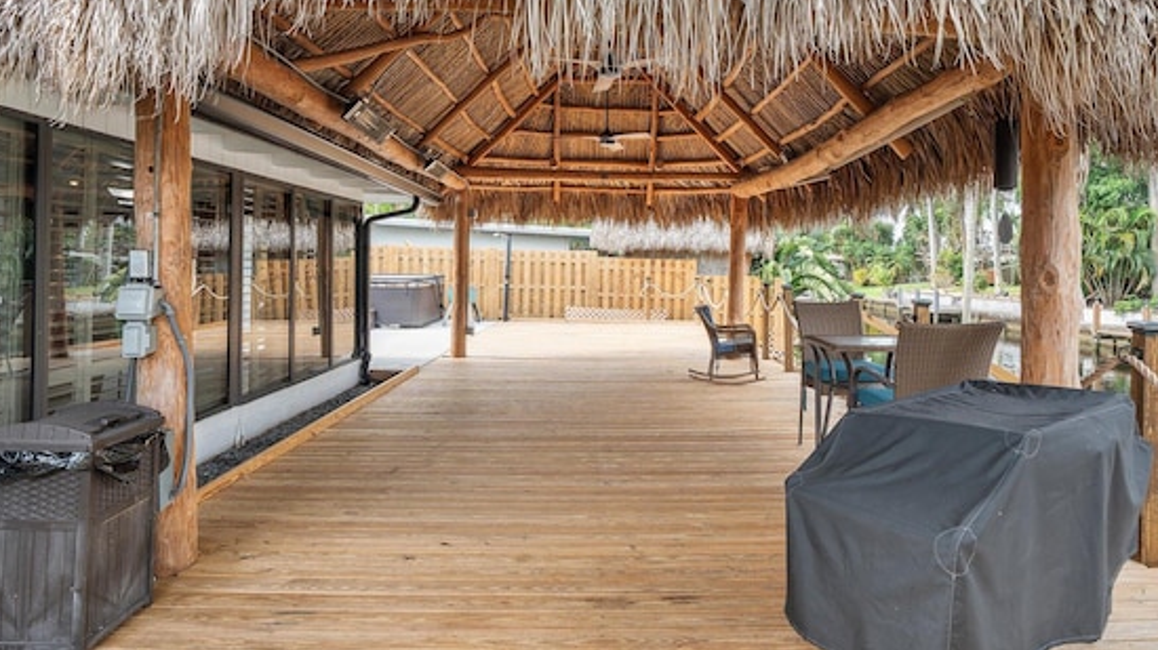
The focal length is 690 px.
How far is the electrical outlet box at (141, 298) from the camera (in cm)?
267.0
